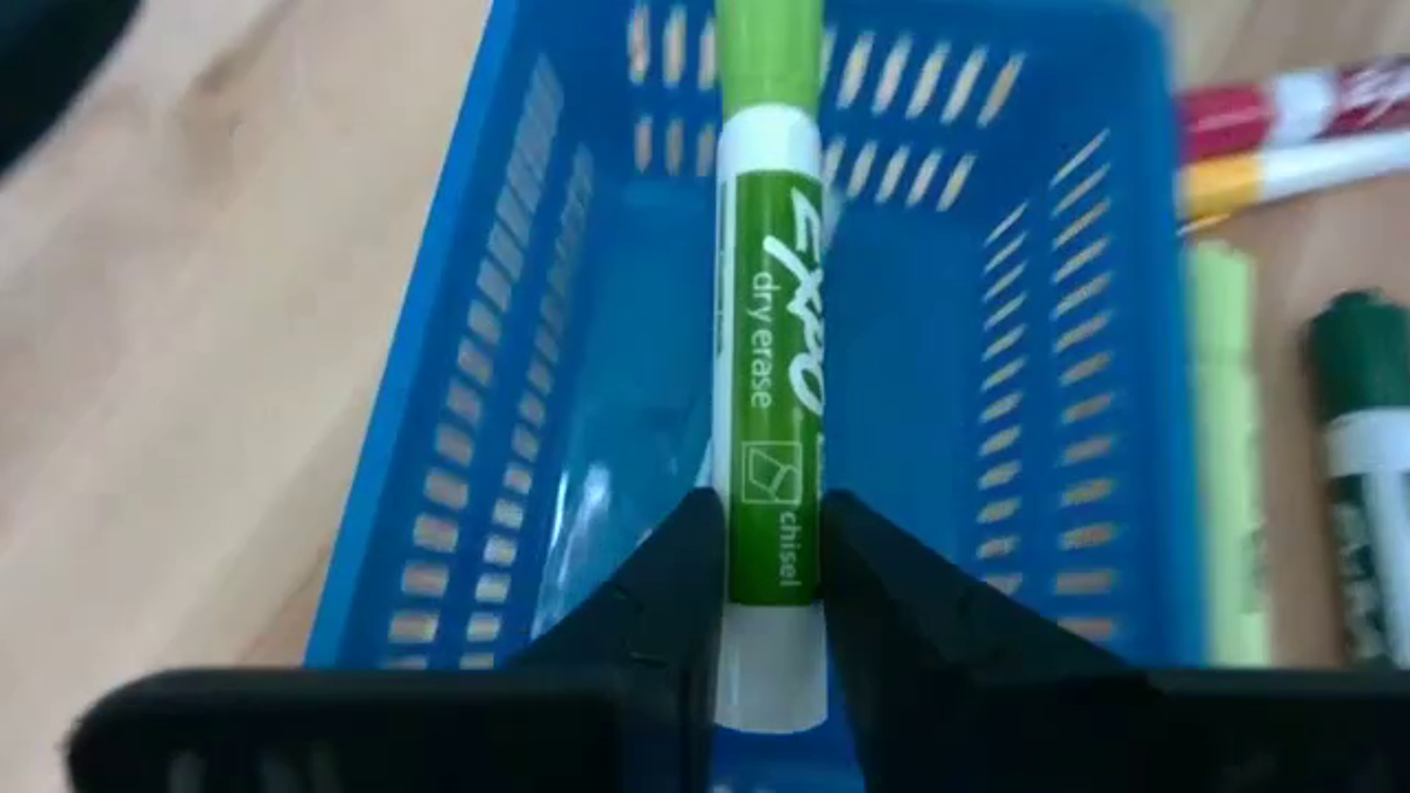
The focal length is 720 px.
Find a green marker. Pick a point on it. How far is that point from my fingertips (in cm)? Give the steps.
Where the fingertips would meet: pixel (776, 528), depth ~ 11.0 cm
Green marker: pixel (769, 351), depth ~ 10.3 cm
Ahead = object depth - fingertip depth = 10.3 - 11.0 = -0.7 cm
Right of the fingertips ~ -0.1 cm
Down from the fingertips ~ -2.7 cm
Total distance = sqrt(ahead**2 + right**2 + down**2) = sqrt((-0.7)**2 + (-0.1)**2 + (-2.7)**2) = 2.8 cm
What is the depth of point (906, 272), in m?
0.167
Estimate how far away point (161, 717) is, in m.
0.035
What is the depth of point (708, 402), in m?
0.157
